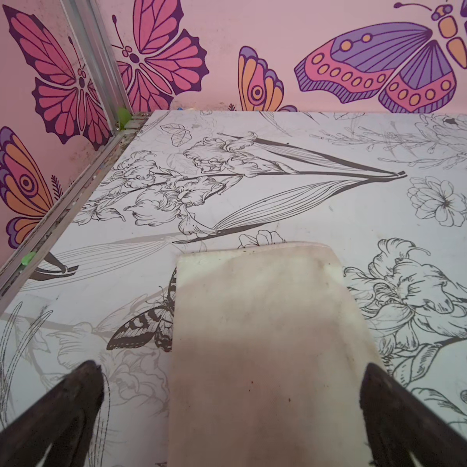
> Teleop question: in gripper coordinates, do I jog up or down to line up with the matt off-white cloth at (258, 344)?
The gripper should go down.
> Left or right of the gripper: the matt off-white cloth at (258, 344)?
Looks like right.
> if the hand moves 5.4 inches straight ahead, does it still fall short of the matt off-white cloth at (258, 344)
nope
